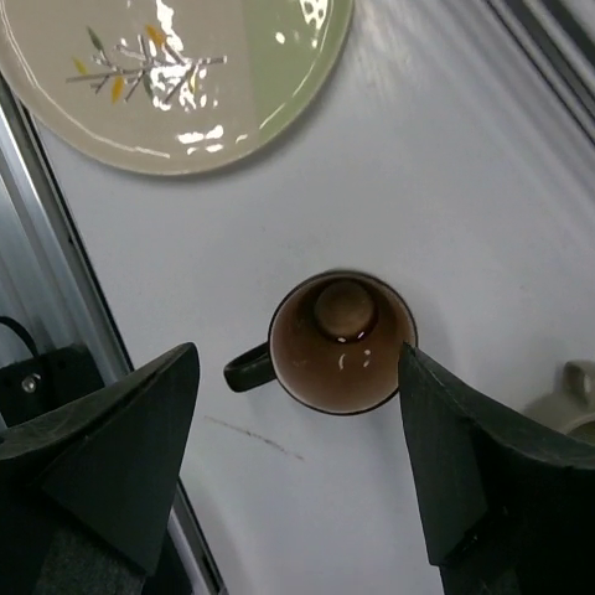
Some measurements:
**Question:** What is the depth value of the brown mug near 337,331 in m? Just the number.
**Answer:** 0.298

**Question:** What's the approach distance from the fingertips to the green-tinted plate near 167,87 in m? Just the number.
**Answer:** 0.184

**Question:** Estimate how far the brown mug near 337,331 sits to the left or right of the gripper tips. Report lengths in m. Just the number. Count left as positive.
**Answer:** -0.019

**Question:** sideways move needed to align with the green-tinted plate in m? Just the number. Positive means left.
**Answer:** 0.079

